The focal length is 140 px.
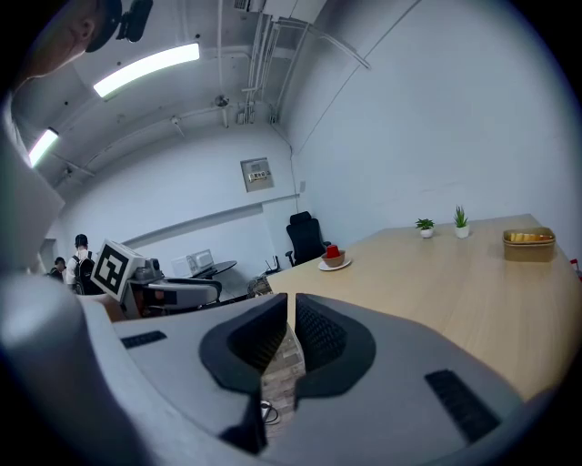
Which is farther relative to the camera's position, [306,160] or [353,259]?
[306,160]

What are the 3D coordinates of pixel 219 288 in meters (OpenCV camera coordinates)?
(-0.102, 0.087, 0.176)

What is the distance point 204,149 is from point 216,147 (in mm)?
216

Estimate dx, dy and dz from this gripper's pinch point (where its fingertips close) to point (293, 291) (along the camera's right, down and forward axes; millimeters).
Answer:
(17, 177, 362)

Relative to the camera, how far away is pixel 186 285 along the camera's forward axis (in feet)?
0.49

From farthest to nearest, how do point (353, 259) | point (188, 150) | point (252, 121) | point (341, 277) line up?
point (252, 121)
point (188, 150)
point (353, 259)
point (341, 277)

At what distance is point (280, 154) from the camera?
2.22 m

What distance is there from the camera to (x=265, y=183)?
2.15 metres

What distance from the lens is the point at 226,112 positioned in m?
1.71

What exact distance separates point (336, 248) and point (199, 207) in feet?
6.72

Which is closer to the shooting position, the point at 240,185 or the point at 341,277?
the point at 341,277

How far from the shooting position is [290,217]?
2196mm

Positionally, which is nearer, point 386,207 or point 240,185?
point 386,207

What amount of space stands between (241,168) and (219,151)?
0.49m

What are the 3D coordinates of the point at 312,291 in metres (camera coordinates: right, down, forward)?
(0.074, 0.214, 0.434)

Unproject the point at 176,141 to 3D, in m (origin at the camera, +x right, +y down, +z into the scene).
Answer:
(-1.950, -1.487, 1.717)

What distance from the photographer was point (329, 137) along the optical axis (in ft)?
4.43

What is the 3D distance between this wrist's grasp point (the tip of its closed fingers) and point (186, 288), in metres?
0.14

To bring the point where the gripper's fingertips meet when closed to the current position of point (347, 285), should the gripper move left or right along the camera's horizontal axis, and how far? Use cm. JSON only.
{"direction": "right", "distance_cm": 19.0}

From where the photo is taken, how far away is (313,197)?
2075 millimetres

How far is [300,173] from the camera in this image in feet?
7.19

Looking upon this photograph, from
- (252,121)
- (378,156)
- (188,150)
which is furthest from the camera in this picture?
(252,121)

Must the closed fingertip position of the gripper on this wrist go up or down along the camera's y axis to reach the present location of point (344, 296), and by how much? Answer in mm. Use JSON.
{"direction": "down", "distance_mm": 139}

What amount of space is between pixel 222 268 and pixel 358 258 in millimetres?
1526

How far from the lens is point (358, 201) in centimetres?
126.6

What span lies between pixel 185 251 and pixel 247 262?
1015mm

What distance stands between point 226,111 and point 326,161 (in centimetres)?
181.6
